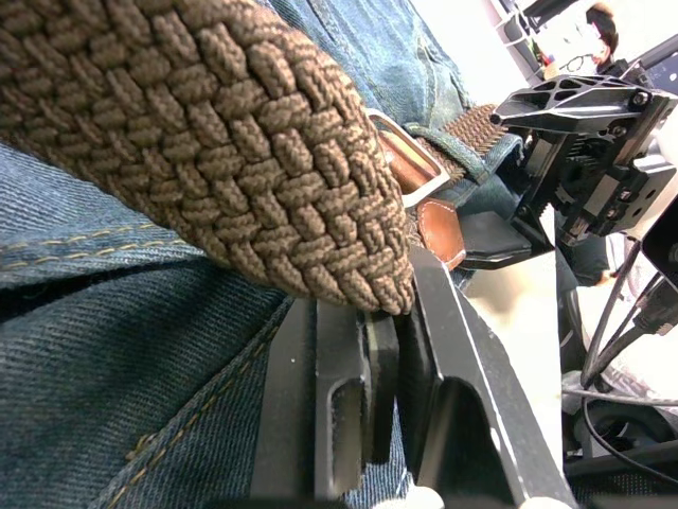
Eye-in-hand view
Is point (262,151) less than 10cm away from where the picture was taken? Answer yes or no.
Yes.
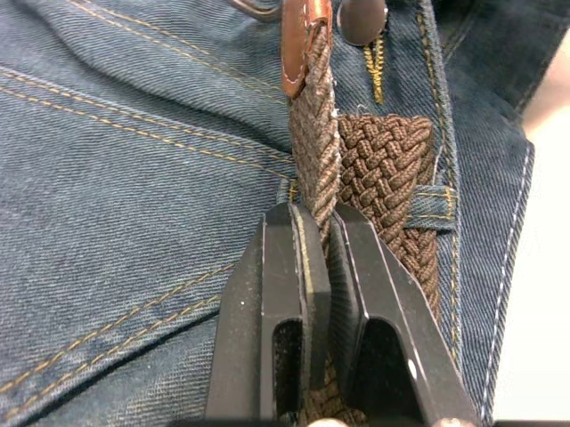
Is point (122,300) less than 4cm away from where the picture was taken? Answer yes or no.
No.
